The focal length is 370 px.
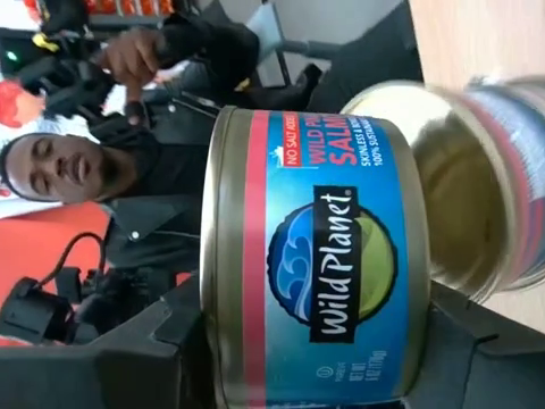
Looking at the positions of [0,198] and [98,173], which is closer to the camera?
[98,173]

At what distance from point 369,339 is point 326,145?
0.040 m

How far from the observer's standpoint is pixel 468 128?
99 millimetres

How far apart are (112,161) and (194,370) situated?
594 mm

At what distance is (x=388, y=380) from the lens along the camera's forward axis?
3.01 inches

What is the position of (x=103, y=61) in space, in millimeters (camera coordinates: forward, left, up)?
(470, 218, 184)

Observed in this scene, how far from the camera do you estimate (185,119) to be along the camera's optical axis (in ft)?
2.096

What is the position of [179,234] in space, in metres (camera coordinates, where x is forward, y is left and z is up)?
(0.645, 0.163, -0.053)

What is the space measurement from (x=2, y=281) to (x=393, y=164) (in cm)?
161.0

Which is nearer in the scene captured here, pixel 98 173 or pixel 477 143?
pixel 477 143

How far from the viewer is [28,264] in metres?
1.337

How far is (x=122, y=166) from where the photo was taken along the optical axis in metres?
0.614

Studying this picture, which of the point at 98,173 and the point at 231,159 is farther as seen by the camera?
the point at 98,173

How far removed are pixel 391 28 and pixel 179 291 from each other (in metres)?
0.514

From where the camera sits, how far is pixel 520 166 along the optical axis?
10.0 centimetres

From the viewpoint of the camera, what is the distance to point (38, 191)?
23.42 inches

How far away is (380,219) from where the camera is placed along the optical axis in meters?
0.071
